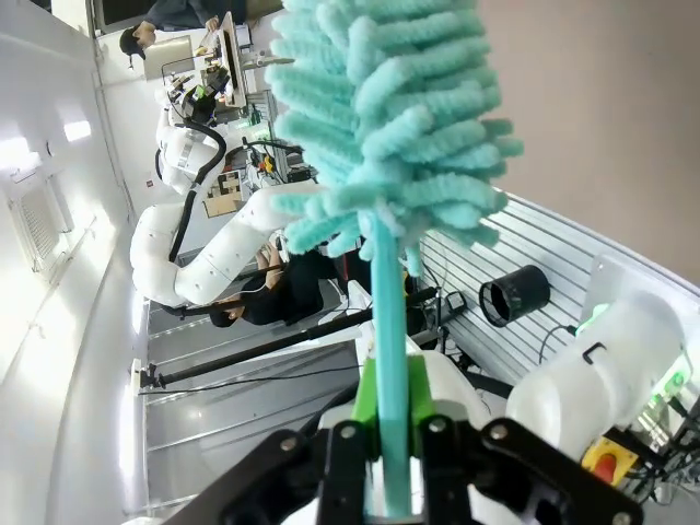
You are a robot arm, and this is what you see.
The z-distance from the camera to the surface at 270,388 is 360 cm.
The camera sees the surface at 152,327 at a depth of 439 cm.
When the surface at 666,420 and the surface at 226,63 are compared by distance to the camera, the closer is the surface at 666,420.
Of the surface at 34,387 and the surface at 86,165, the one farther from the camera is the surface at 86,165.
